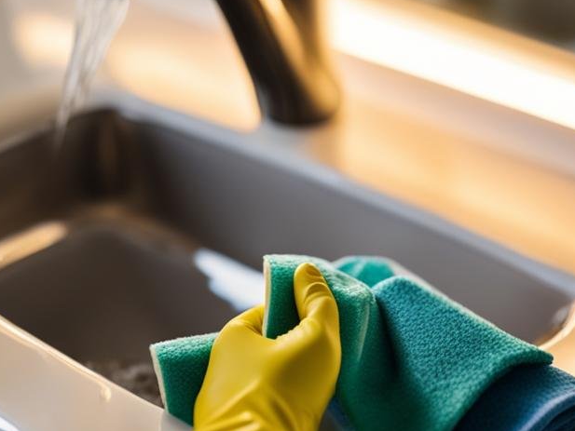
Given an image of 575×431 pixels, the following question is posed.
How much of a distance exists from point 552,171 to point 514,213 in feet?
0.25

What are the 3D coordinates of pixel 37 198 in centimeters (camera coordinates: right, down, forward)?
(-22, -1, 102)

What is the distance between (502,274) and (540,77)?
0.62 ft

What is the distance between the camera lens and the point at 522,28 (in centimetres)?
103

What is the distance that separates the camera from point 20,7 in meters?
1.23

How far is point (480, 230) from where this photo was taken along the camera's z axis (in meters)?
0.84

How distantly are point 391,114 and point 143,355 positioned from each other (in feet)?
0.99

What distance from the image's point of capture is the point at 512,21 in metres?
1.05

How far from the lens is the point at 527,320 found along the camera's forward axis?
81cm

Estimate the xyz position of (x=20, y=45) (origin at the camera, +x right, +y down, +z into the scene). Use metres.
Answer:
(-0.26, -0.17, 1.15)

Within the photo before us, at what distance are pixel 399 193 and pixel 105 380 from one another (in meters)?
0.31

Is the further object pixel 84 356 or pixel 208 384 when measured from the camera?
pixel 84 356

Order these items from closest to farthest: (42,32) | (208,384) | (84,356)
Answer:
(208,384) < (84,356) < (42,32)

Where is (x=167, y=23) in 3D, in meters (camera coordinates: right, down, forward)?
(-0.12, -0.20, 1.19)

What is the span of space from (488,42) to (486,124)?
0.07 m

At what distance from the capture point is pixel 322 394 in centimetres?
60

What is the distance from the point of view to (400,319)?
65 cm

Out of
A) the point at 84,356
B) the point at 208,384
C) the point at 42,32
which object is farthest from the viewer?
the point at 42,32

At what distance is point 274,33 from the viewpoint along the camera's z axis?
2.95 ft

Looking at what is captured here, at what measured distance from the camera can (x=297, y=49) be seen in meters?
0.93

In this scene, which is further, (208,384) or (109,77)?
(109,77)

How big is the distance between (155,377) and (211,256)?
6.3 inches
